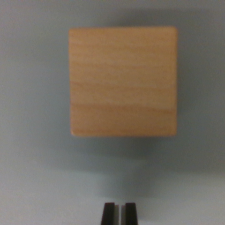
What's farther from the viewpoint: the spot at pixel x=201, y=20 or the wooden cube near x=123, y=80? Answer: The spot at pixel x=201, y=20
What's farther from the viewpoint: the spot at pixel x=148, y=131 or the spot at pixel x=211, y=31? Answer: The spot at pixel x=211, y=31
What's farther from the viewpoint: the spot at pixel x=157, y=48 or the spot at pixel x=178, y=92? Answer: The spot at pixel x=178, y=92
